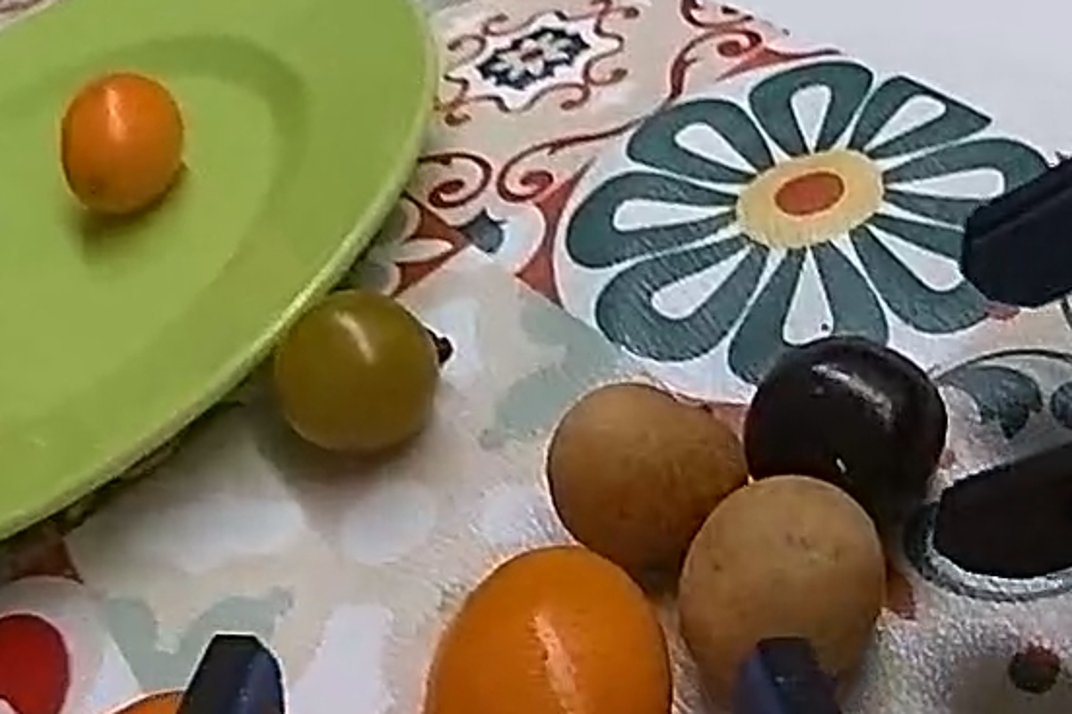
Which of these two is further from the camera: the green tomato, the dark plum?
(1) the green tomato
(2) the dark plum
Answer: 1
Which of these two is further from the camera: the green plate, the oval orange fruit?
(1) the green plate
(2) the oval orange fruit
Answer: 1
How much is the width of the green tomato?
(1) 5cm
(2) 14cm
(3) 8cm
(4) 3cm
Answer: 4
need distance the oval orange fruit at x=550, y=685 to the green plate at x=230, y=288
(1) 7cm
(2) 12cm
Answer: 2
